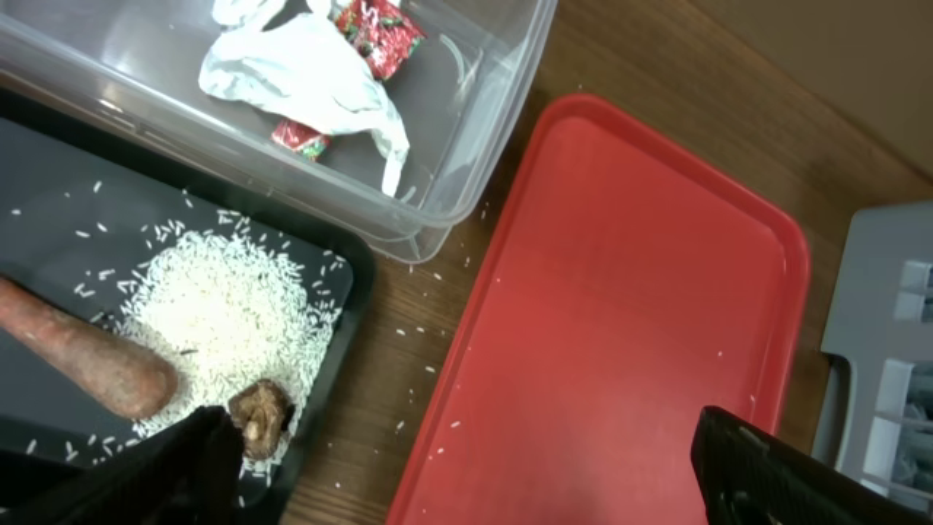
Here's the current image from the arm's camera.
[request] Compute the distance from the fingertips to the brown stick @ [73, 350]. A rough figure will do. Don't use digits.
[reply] twenty-six centimetres
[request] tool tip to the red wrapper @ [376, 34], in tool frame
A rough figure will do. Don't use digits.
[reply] six centimetres left, then seven centimetres up, then twenty-seven centimetres forward
